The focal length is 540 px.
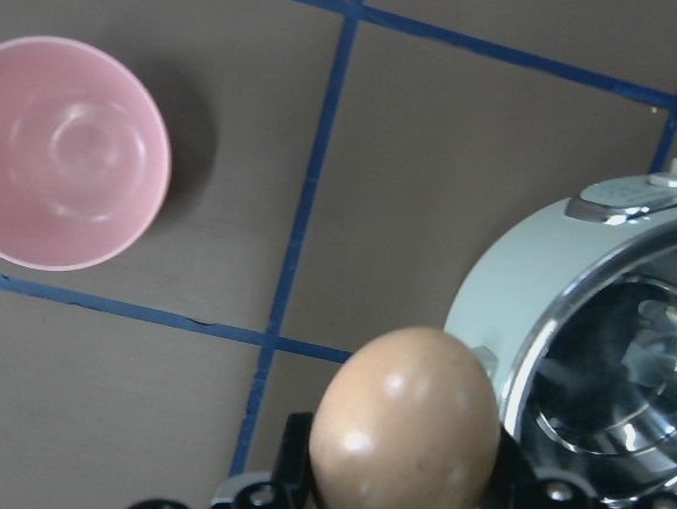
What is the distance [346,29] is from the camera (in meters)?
0.360

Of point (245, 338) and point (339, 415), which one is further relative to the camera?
point (245, 338)

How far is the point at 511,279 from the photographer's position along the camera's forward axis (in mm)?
310

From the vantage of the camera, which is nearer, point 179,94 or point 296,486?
point 296,486

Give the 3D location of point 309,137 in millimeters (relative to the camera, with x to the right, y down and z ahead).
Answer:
(-20, -81, 372)

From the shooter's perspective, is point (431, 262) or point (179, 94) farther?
point (431, 262)

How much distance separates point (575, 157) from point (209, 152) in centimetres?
25.9

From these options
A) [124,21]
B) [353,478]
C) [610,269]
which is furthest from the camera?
[124,21]

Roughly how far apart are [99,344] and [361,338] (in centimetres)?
18.9

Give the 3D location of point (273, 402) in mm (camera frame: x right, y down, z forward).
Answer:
(-48, 111, 404)

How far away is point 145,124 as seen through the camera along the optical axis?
34.1 cm

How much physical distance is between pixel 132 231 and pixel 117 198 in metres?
0.043

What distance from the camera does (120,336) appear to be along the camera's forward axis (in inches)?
15.38

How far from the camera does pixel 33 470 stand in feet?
1.330

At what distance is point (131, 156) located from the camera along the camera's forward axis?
36.0 cm

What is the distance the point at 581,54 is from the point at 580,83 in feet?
0.064

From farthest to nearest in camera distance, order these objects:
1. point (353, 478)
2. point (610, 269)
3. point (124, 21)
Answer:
point (124, 21)
point (610, 269)
point (353, 478)

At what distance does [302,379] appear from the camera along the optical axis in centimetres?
40.2

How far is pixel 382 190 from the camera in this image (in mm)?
380

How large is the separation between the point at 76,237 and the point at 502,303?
27.0 centimetres

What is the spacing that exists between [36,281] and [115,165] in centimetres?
10.3

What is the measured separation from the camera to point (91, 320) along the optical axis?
0.388 m

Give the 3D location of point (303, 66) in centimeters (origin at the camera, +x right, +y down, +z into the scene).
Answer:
(-2.4, -12.7, 36.3)
